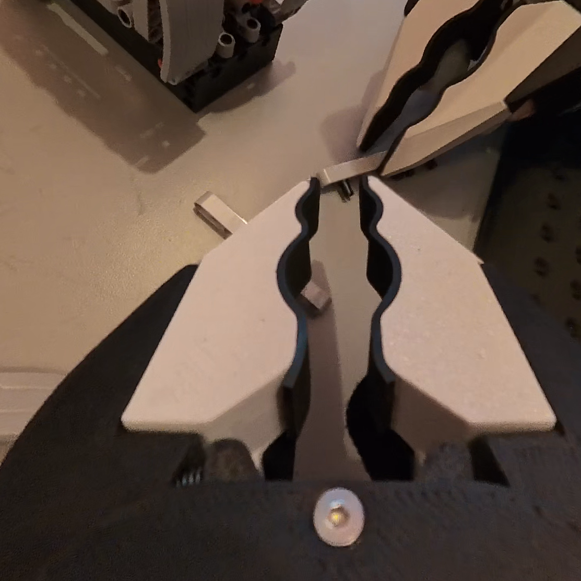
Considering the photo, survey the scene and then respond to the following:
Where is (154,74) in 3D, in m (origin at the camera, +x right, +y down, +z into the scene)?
(-0.061, -0.102, 0.190)

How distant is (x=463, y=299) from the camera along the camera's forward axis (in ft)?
0.270

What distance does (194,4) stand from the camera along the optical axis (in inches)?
4.94

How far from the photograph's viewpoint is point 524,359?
2.78 inches

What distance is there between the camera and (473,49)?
0.188 meters

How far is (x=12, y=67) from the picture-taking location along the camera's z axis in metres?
0.177

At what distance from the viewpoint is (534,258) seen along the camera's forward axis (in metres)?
0.198

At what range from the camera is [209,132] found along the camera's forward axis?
0.192 m

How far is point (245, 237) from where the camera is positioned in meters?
0.104

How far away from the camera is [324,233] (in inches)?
7.70
